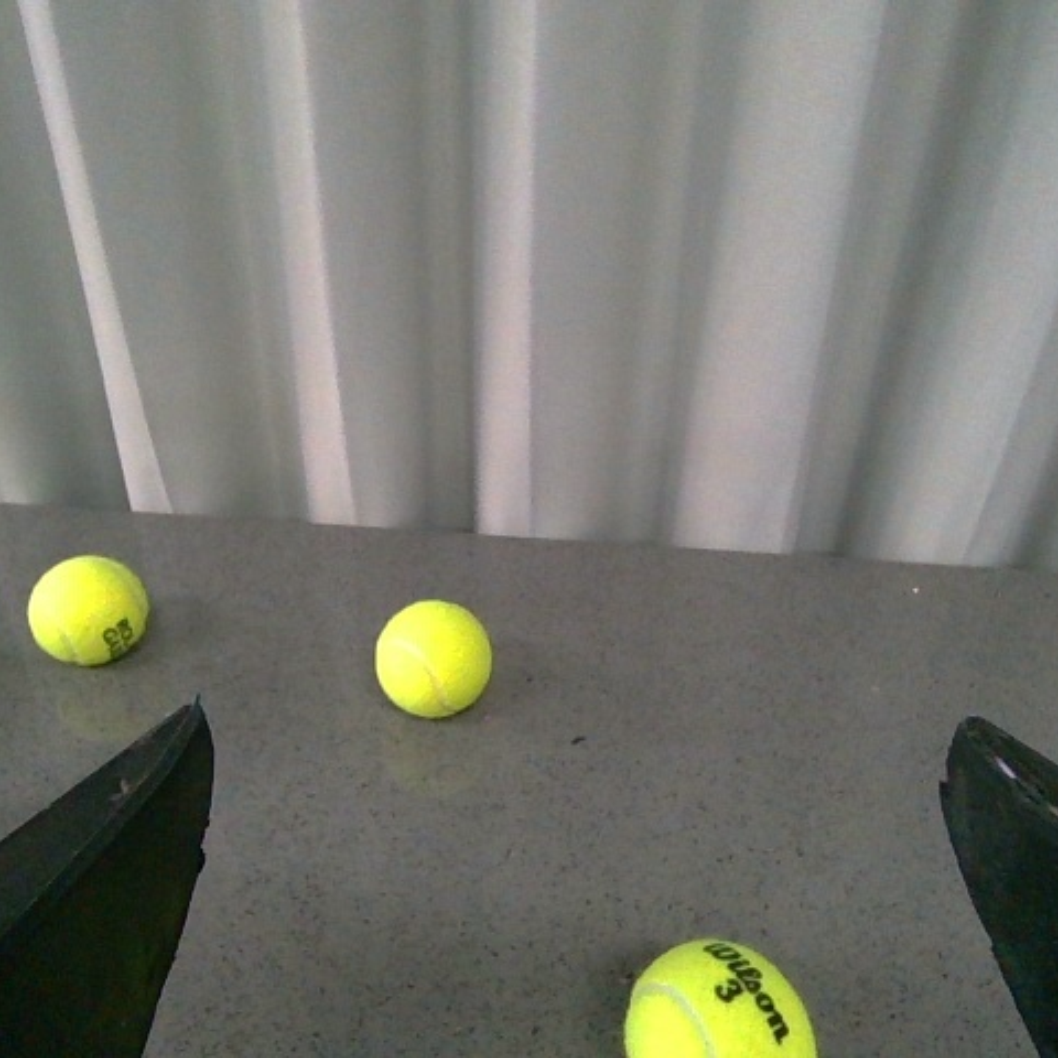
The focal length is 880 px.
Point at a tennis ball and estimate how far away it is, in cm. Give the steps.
Pixel: (708, 1001)
Edges: (631, 998), (799, 998)
Size in pixels = 799 - 631 = 168 px
Actual size ≈ 5.9 cm
Depth = focal length × actual size / size in pixels = 880 × 5.9 / 168 = 30.9 cm
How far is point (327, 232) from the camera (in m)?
0.593
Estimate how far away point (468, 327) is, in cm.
65.2
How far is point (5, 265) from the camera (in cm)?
65.9
